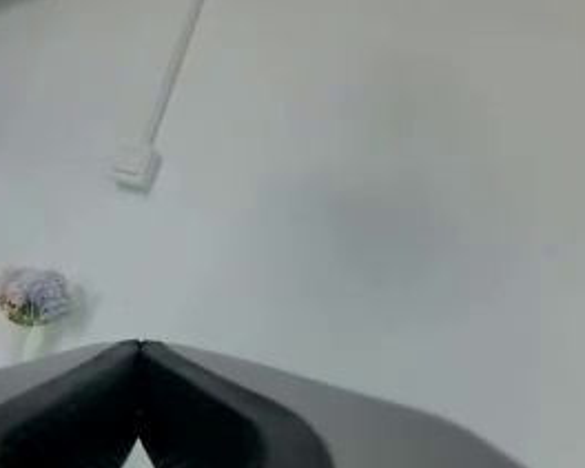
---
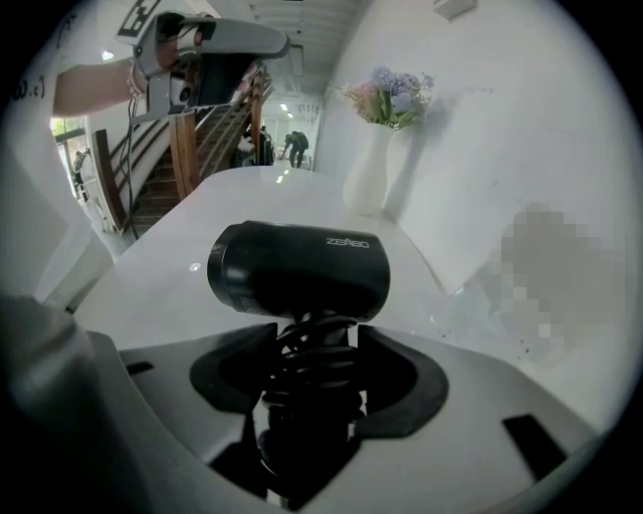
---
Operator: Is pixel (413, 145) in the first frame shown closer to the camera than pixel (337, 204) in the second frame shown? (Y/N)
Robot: N
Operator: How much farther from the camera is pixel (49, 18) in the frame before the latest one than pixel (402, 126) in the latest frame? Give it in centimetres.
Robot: 59.5 cm
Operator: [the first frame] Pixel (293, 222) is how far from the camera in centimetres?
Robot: 58.9 cm
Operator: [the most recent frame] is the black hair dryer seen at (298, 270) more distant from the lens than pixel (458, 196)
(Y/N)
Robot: N
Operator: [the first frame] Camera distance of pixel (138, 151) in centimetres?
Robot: 60.5 cm
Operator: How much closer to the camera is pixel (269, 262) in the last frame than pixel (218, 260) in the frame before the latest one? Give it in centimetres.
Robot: 48.8 cm
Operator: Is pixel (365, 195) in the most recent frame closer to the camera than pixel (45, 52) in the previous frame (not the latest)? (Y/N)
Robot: Y
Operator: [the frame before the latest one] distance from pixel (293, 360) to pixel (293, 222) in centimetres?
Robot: 22.1 cm
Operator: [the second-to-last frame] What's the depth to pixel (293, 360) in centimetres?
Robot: 53.8 cm
